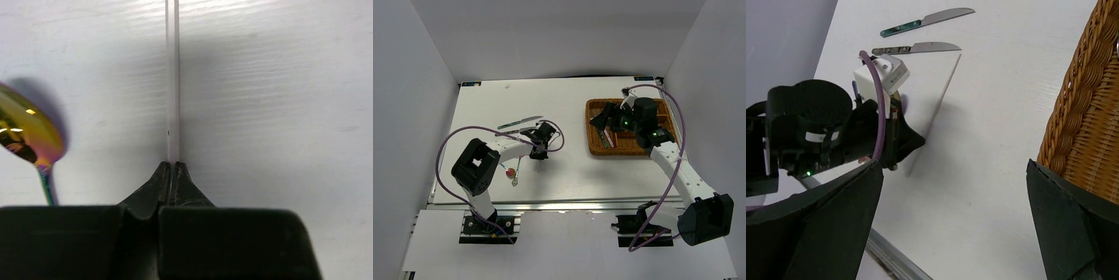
Quick one: fingertip distance to the chopstick at (945,91)?
(1) 59.7 centimeters
(2) 32.6 centimeters
(3) 109.6 centimeters
(4) 17.8 centimeters
(2) 32.6 centimeters

Would moving the gripper 30 centimeters in its pointing direction leave it still before the tray at (1082,91)?
(1) Yes
(2) No
(2) No

how far is the tray at (1082,91) off the gripper centerline, left or right?
(1) right 13.6 centimeters
(2) left 13.6 centimeters
(1) right 13.6 centimeters

